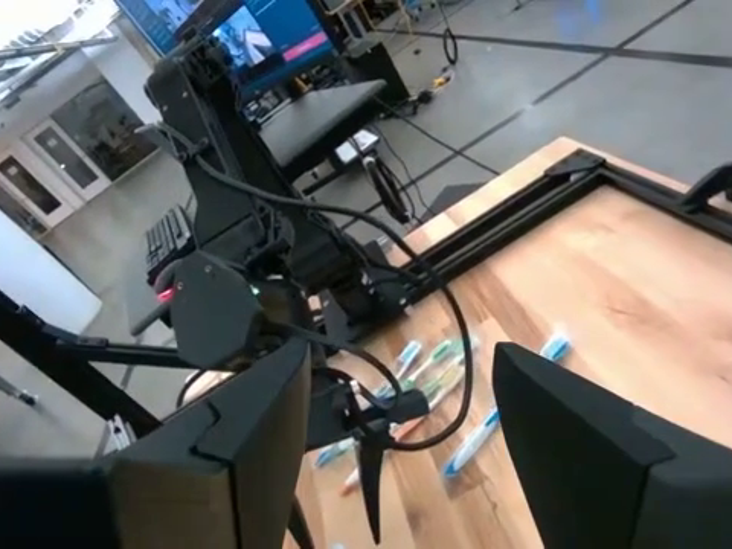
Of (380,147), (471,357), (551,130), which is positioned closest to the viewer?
(471,357)

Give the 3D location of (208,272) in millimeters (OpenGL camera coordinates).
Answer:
(-102, 1, -318)

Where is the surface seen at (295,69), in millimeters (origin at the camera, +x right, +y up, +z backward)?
(-147, 424, -1019)

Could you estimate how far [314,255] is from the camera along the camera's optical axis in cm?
61.2

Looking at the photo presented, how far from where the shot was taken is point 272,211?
1.324ft

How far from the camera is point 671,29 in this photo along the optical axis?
9.299ft

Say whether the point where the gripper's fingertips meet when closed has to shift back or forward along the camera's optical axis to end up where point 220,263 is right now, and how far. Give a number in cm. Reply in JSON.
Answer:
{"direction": "forward", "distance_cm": 21.4}

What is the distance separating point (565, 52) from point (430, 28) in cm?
260.7

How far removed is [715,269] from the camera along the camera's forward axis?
0.477 metres

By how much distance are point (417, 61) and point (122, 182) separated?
3.403 metres

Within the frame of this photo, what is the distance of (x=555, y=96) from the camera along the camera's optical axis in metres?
2.987

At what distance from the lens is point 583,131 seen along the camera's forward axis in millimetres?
2534

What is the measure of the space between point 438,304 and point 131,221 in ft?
16.701

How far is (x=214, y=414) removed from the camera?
0.233 ft

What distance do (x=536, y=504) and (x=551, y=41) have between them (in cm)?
423.6

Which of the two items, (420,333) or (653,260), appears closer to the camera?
(653,260)

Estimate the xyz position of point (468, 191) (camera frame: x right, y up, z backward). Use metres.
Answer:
(0.442, 0.357, -2.138)

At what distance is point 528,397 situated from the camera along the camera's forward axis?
87 millimetres

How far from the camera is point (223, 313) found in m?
0.310

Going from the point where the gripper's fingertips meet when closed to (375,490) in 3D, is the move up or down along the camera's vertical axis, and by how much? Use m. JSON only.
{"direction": "down", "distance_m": 0.142}

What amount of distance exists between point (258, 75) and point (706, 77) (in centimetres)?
223.4

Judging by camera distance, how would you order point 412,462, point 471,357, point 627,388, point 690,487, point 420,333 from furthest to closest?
point 420,333 > point 471,357 > point 412,462 > point 627,388 > point 690,487

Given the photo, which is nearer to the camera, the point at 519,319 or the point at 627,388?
the point at 627,388

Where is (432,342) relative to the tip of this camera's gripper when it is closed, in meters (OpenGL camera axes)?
(0.073, -0.064, -0.500)

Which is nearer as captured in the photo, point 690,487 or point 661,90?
point 690,487

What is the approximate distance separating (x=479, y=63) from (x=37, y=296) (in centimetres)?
412.1

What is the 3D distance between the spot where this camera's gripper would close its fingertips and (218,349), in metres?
0.223
